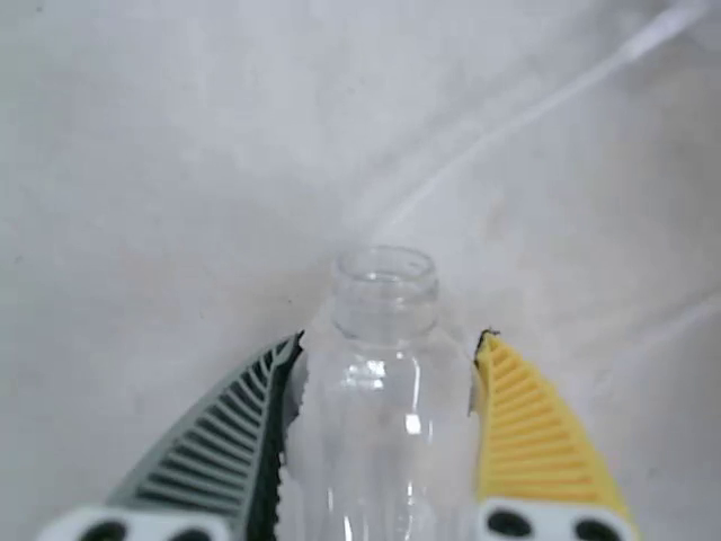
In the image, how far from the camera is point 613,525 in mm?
73

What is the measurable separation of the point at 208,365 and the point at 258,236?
0.040 meters

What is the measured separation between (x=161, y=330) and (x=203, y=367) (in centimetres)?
1.6

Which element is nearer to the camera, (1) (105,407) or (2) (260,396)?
(2) (260,396)

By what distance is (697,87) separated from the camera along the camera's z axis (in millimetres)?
124

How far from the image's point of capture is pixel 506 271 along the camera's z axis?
138mm

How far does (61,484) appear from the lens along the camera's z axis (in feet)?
0.510

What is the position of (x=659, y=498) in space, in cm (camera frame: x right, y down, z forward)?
(8.6, 6.6, 14.6)

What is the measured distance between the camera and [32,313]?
0.145 metres

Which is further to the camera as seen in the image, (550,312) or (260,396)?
(550,312)

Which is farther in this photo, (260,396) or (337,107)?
(337,107)

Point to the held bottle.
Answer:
(381, 418)

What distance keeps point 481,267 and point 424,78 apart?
0.051 metres

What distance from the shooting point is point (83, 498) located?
156 mm

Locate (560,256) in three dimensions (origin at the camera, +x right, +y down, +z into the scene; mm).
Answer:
(53, -4, 136)

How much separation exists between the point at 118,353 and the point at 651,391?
0.493 ft

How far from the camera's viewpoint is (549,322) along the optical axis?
140mm

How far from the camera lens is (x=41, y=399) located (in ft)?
0.491
